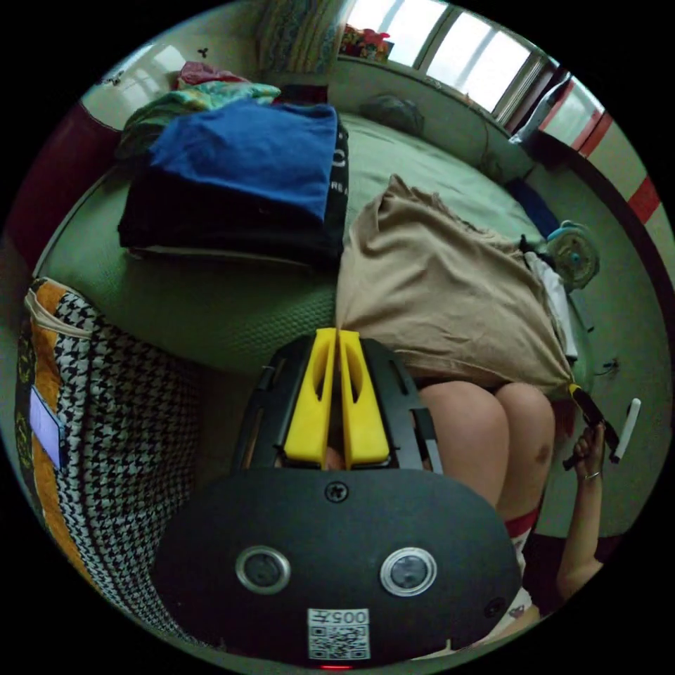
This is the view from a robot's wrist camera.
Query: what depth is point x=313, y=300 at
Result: 318mm
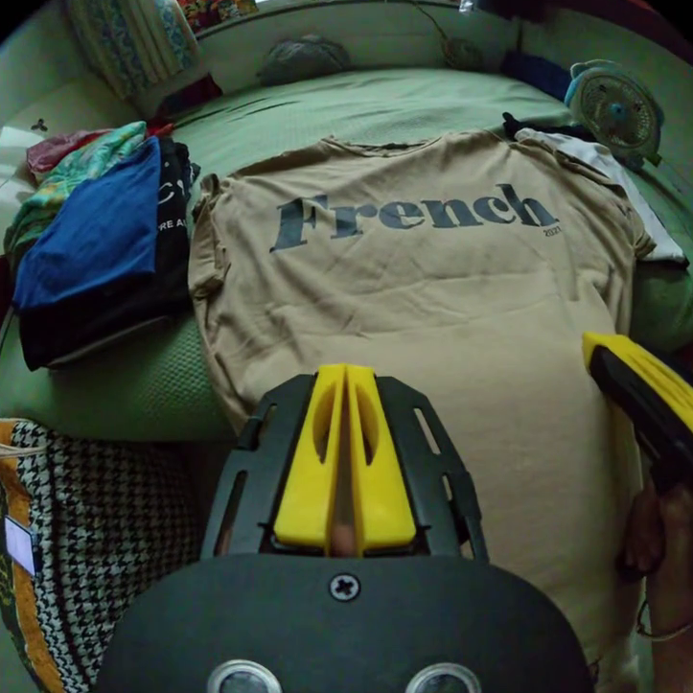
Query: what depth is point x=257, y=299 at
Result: 396mm
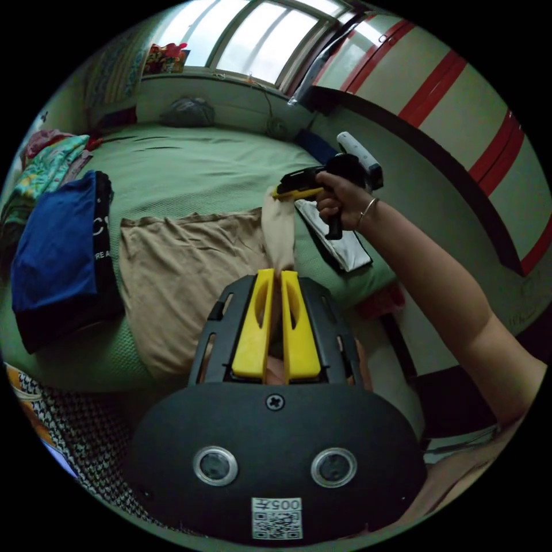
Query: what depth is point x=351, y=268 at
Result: 684mm
